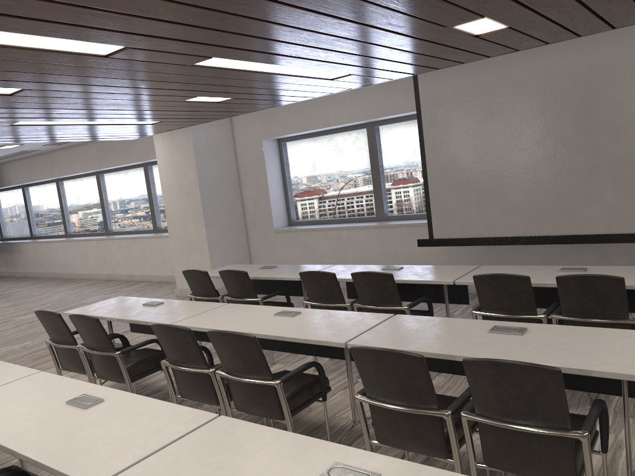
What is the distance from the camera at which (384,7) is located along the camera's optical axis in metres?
2.62

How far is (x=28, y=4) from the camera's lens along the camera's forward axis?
2.00m

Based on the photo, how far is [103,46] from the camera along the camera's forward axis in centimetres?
272

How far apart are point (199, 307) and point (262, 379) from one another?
155 cm

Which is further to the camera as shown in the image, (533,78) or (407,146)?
(407,146)

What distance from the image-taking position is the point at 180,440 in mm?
2102

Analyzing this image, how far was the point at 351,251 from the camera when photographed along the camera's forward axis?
791 cm

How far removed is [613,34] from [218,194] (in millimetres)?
5695

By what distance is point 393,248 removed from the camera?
748 cm

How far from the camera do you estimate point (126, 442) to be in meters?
2.14

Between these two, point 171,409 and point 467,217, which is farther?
point 467,217

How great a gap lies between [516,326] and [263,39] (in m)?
2.03

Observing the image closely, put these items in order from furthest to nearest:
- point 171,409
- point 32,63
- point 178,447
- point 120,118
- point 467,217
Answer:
point 467,217, point 120,118, point 32,63, point 171,409, point 178,447

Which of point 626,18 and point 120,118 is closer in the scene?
point 626,18

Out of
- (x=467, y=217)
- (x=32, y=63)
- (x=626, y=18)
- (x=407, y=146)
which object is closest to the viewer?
(x=32, y=63)

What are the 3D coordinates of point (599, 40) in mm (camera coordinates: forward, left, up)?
(5066, -2602, 1822)

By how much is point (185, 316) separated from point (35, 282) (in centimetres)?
1041

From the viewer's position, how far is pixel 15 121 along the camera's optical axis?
4600 millimetres

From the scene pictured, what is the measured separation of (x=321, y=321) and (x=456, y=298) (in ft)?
5.80

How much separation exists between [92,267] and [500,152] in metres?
9.50

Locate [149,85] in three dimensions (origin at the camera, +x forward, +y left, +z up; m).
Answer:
(3.78, 1.16, 1.05)

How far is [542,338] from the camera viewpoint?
8.97 feet

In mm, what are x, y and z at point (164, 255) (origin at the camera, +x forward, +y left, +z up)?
(10518, 2924, -334)
